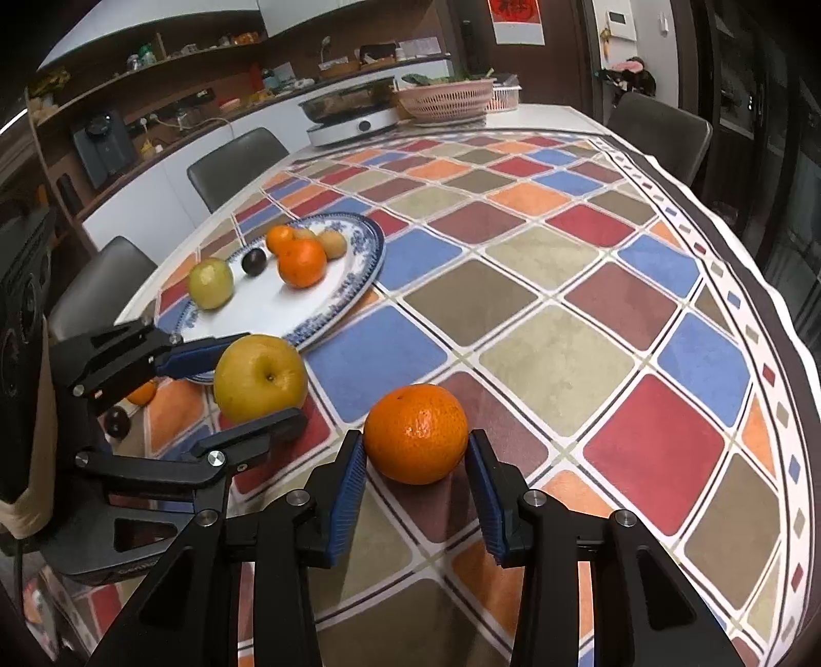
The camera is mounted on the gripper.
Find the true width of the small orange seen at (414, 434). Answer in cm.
Approx. 3.9cm

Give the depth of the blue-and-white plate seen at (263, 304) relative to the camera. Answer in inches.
Approx. 9.7in

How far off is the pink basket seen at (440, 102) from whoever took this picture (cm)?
Approx. 51.3cm

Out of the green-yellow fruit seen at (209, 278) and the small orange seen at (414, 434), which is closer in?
The small orange

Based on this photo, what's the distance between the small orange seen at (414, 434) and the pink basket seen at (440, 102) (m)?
Approx. 0.692m

